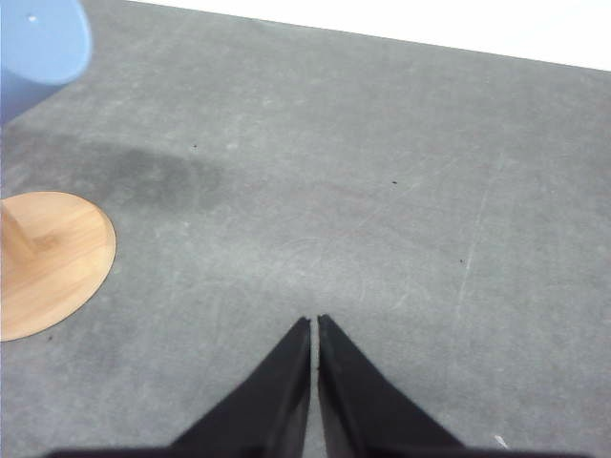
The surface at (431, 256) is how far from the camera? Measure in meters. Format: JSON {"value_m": 0.410}
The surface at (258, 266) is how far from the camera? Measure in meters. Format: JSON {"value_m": 0.394}
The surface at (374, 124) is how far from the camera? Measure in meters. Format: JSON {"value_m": 0.523}
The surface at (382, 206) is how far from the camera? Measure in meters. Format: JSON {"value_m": 0.445}
